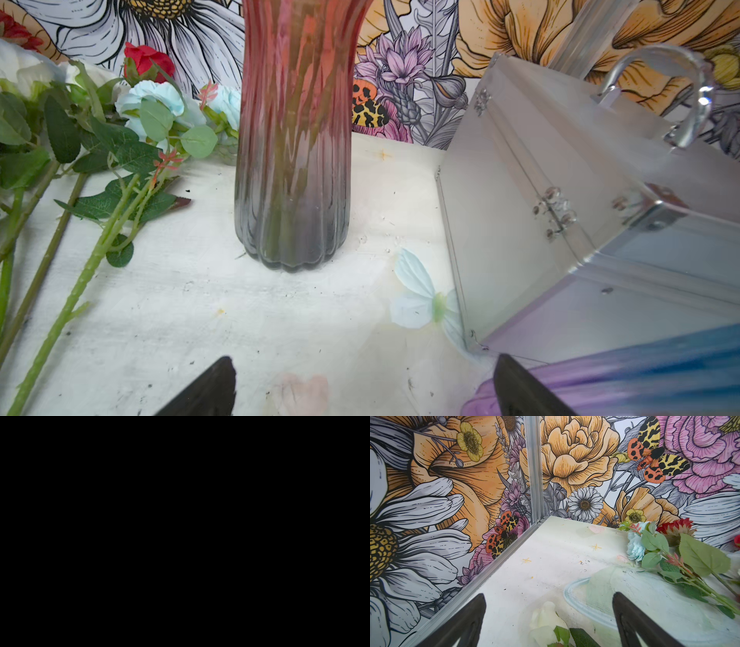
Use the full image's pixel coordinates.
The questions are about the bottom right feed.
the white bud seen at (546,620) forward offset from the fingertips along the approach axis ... 42 mm.
